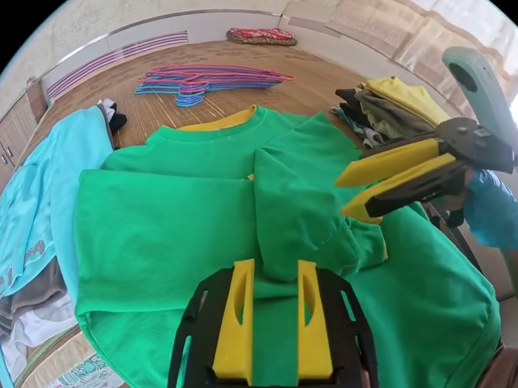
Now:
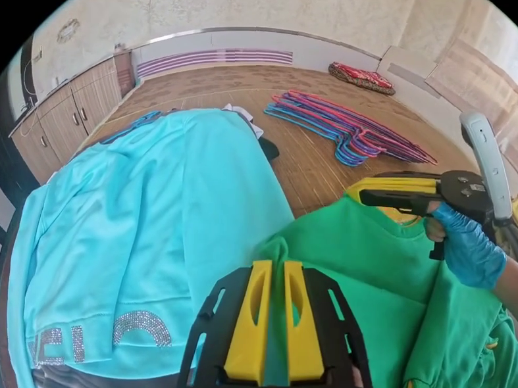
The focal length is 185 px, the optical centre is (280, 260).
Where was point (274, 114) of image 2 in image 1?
[141, 92]
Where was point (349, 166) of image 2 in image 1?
[188, 106]
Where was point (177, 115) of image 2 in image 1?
[57, 125]
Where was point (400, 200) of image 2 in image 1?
moved
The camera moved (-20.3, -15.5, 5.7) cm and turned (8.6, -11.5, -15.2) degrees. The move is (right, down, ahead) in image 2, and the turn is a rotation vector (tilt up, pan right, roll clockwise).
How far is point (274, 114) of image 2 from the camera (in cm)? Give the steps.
Match in image 1: (141, 92)
Lens distortion: too large to triangulate
Estimated depth ≈ 43.2 cm
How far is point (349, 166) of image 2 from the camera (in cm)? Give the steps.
Match in image 1: (188, 106)
Lens distortion: too large to triangulate
Estimated depth ≈ 35.4 cm
